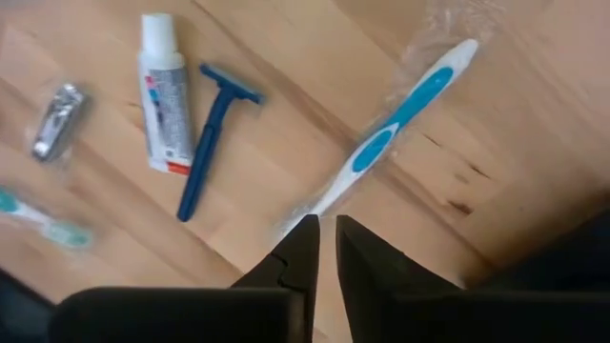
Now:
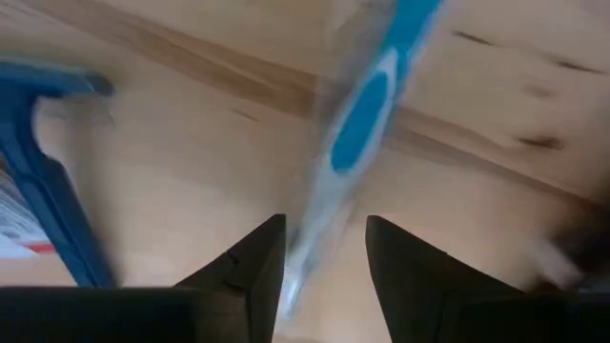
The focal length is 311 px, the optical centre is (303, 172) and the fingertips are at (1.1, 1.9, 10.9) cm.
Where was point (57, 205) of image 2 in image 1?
[211, 147]
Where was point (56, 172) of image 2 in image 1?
[219, 131]
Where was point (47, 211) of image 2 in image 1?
[205, 147]
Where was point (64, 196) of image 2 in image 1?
[214, 144]
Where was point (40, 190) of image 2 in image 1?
[211, 136]
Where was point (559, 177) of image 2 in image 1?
[467, 233]
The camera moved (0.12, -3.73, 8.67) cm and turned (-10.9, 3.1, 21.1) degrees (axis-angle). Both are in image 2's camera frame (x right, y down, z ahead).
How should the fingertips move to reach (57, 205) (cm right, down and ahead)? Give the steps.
Match in image 1: (211, 147)
Lens distortion: small
Corrected for the turn = (211, 147) rotated by (10.9, -3.1, -21.1) degrees = (176, 126)
Disparity in x = 176 - 57 = 119 px
Pixels from centre = 176 - 303 = -127 px
Depth = (focal length × move right - pixels from centre × move ahead) / disparity = (311 × 0.12 - (-127) × 8.67) / 119 = (37.32 - (-1101.09)) / 119 = 1138.41 / 119 = 9.6 cm
Right of the camera = (x - centre x) × depth / focal length = (57 - 303) × 9.6 / 311 = -7.6 cm
Down from the camera = (y - centre y) × depth / focal length = (205 - 172) × 9.6 / 311 = 1.0 cm
Offset = (right, down, depth) - fingertips = (-7.6, 1.0, 9.6) - (1.1, 1.9, 10.9) = (-8.7, -0.9, -1.3) cm
Between the fingers? no
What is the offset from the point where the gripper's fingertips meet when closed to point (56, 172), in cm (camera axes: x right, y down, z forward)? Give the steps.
Match in image 1: (219, 131)
Lens distortion: small
Corrected for the turn = (219, 131) rotated by (10.9, -3.1, -21.1) degrees = (177, 107)
Disparity in x = 177 - 56 = 121 px
Pixels from centre = 177 - 303 = -126 px
Depth = (focal length × move right - pixels from centre × move ahead) / disparity = (311 × 0.12 - (-126) × 8.67) / 121 = (37.32 - (-1092.42)) / 121 = 1129.74 / 121 = 9.3 cm
Right of the camera = (x - centre x) × depth / focal length = (56 - 303) × 9.3 / 311 = -7.4 cm
Down from the camera = (y - centre y) × depth / focal length = (172 - 172) × 9.3 / 311 = 0.0 cm
Offset = (right, down, depth) - fingertips = (-7.4, 0.0, 9.3) - (1.1, 1.9, 10.9) = (-8.5, -1.9, -1.6) cm
Between the fingers? no
